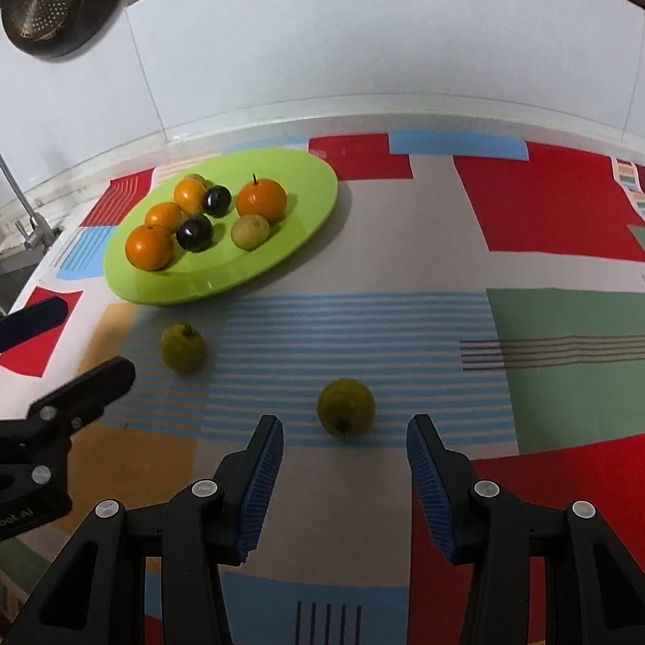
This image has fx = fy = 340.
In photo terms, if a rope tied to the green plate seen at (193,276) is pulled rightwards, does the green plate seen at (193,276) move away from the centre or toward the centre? toward the centre
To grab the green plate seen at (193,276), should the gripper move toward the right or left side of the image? left
